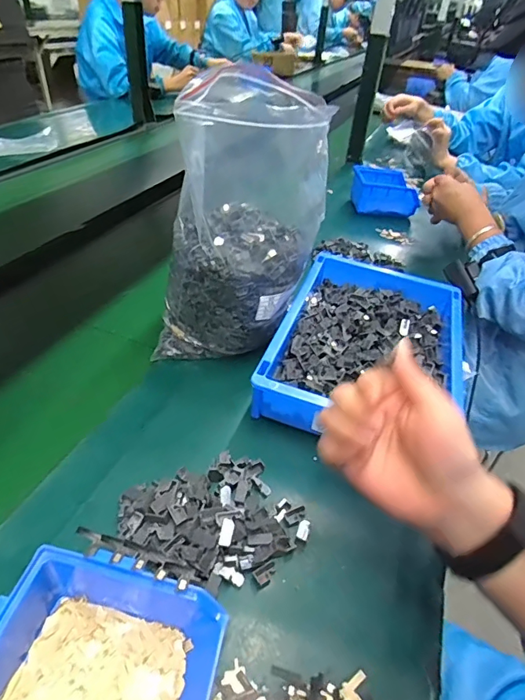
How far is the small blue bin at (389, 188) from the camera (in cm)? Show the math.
Opposite edges: (350, 192), (418, 192)
Real size ≈ 15.3 cm
Size in the image = 418 − 350 = 68 px
Focal length ≈ 440 px
Distance from the camera = focal length × real size / size in the image = 440 × 15.3 / 68 = 99.0 cm
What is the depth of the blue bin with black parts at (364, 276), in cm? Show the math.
Opposite edges: (251, 376), (463, 376)
Real size ≈ 26.6 cm
Size in the image = 463 − 251 = 212 px
Distance from the camera = focal length × real size / size in the image = 440 × 26.6 / 212 = 55.2 cm
